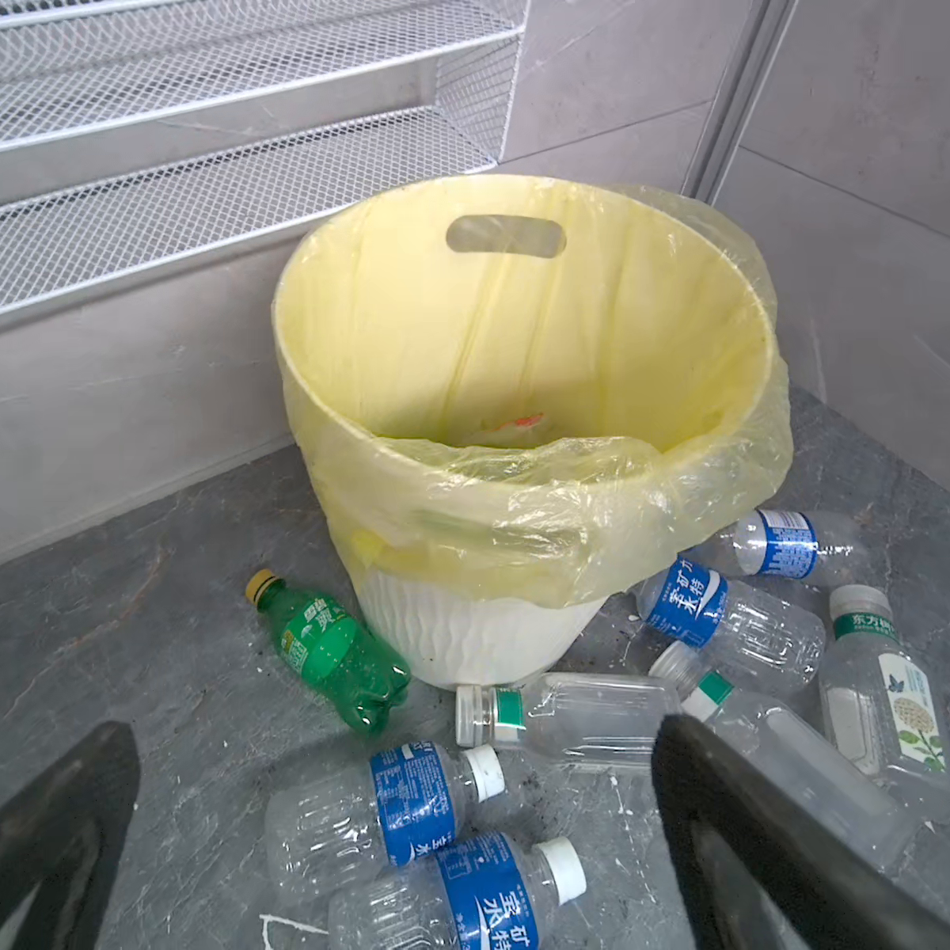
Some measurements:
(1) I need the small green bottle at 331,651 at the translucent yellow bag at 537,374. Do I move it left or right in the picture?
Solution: Right.
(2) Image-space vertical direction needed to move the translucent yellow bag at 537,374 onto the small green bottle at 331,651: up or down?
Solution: Down.
